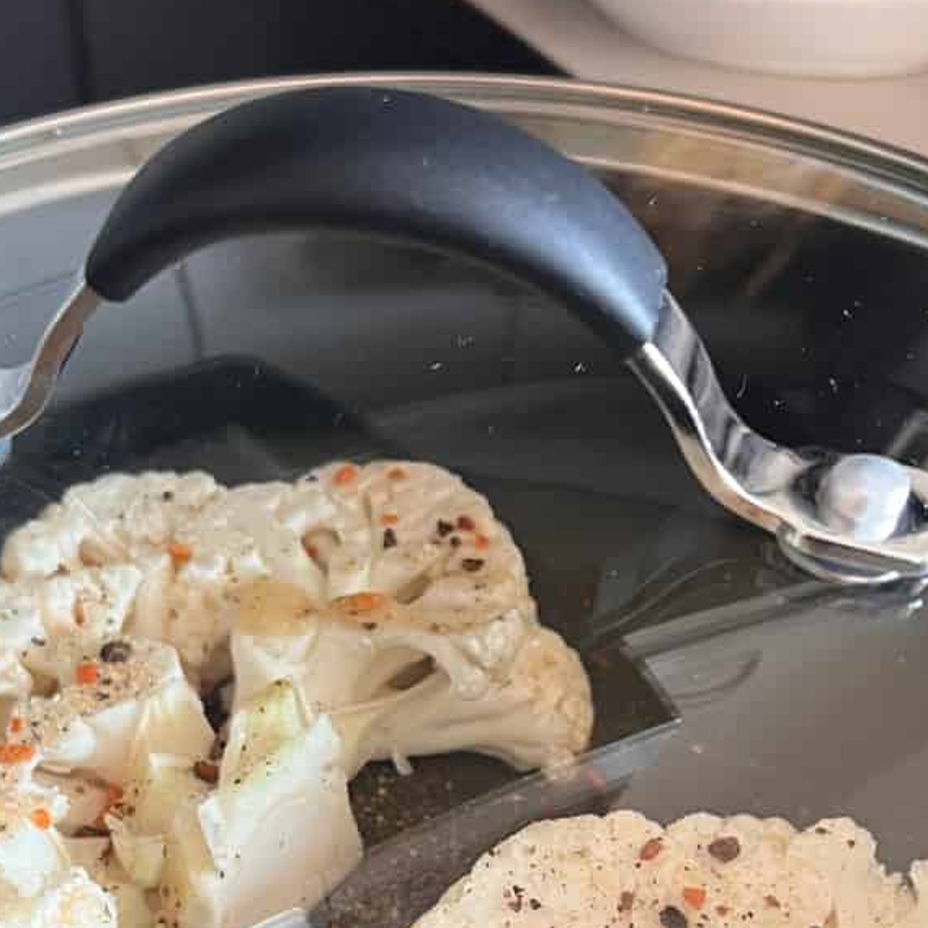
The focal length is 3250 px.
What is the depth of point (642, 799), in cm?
51.0
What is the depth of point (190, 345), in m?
0.578
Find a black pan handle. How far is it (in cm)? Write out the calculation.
Position in the image: (388, 198)
Endpoints: (142, 172), (659, 250)
Size in pixels = √((659 − 142)² + (250 − 172)²) = 523 px
Actual size ≈ 7.7 cm
Distance = focal length × actual size ÷ size in pixels = 3250 × 7.7 ÷ 523 = 47.8 cm
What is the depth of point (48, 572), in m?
0.529
